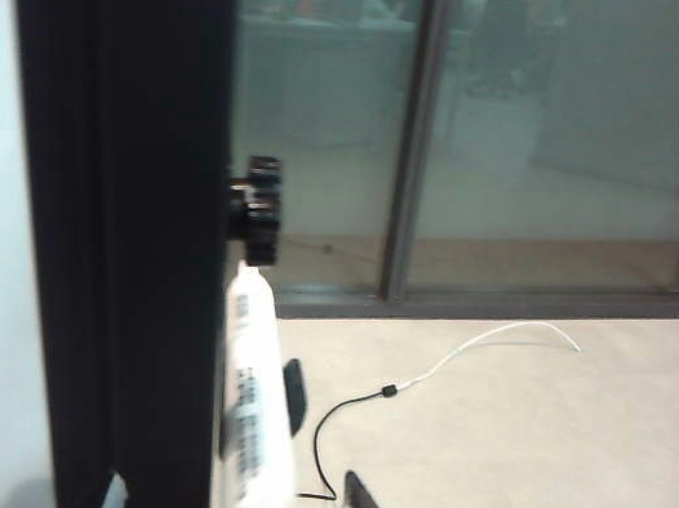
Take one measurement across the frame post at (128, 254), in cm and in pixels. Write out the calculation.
Real size ≈ 3.8 cm
Opposite edges: (36, 254), (225, 254)
Size in pixels = 225 − 36 = 189 px
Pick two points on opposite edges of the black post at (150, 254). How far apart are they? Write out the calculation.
Real size ≈ 3.8 cm
Opposite edges: (36, 254), (225, 254)
Size in pixels = 225 − 36 = 189 px
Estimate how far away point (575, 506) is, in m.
1.268
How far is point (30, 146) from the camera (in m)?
0.107
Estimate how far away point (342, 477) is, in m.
1.289
